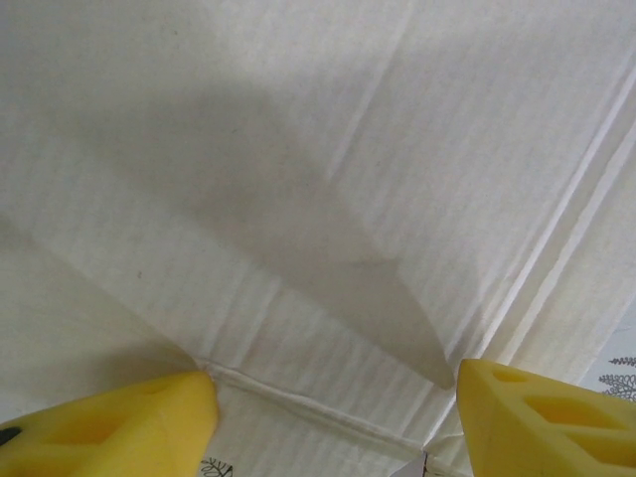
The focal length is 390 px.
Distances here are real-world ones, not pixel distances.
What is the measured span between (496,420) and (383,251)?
0.132 ft

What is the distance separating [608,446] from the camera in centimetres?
5.8

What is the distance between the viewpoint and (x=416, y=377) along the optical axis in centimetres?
9.6

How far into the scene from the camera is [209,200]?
0.274ft

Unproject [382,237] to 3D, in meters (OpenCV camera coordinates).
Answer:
(0.014, 0.000, 0.089)

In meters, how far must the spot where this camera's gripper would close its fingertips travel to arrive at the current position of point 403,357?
0.019

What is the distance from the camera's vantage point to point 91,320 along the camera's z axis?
3.33 inches

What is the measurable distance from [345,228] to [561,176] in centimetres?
5.4

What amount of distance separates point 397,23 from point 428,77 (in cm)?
1.3

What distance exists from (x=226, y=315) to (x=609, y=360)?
100 mm

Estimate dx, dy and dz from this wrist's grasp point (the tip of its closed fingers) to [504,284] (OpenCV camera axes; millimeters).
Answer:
(43, -23, 1)

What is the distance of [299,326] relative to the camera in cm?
9.0

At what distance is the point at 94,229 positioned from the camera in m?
0.082

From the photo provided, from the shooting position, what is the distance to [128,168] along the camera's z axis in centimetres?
8.1

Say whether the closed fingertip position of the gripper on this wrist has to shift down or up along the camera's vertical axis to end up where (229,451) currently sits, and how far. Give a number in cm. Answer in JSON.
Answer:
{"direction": "down", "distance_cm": 1.7}

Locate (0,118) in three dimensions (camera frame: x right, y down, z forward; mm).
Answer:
(-64, -24, 77)

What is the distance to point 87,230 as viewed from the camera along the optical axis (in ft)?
0.268

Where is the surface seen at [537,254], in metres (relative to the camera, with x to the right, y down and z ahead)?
(0.053, 0.004, 0.094)

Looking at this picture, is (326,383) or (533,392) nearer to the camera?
(533,392)

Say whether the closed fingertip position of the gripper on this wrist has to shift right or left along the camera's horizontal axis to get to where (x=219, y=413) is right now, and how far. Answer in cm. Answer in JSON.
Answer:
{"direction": "left", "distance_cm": 2.6}

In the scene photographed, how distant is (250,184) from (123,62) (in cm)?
3.5

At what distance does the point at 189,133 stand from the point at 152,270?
0.101ft

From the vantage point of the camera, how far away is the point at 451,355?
96 millimetres
